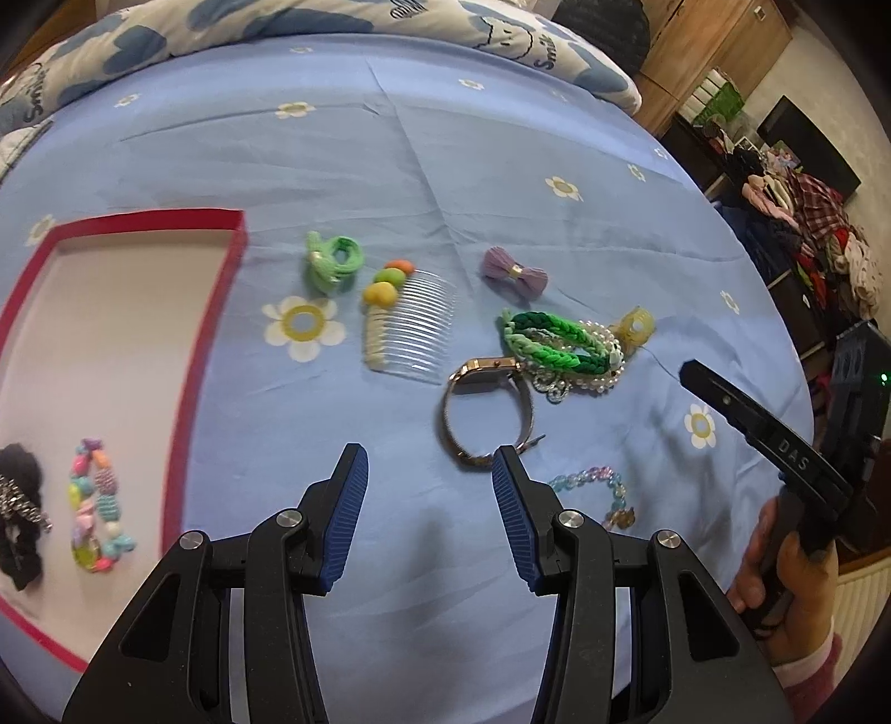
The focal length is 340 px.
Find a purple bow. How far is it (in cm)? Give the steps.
Pixel: (499, 265)
Edge pixels: (483, 256), (544, 288)
Apparent size = sqrt((544 - 483)^2 + (288 - 256)^2) = 69 px
True size: about 4.9 cm
Distance from the camera = focal length * true size / apparent size = 340 * 4.9 / 69 = 24.1 cm
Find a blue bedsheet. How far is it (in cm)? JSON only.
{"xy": [425, 152], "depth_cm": 30.1}
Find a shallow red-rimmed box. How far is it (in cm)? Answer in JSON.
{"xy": [165, 224], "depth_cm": 17.9}
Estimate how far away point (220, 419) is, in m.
0.152
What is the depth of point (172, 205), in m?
0.201
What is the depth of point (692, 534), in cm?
18.4
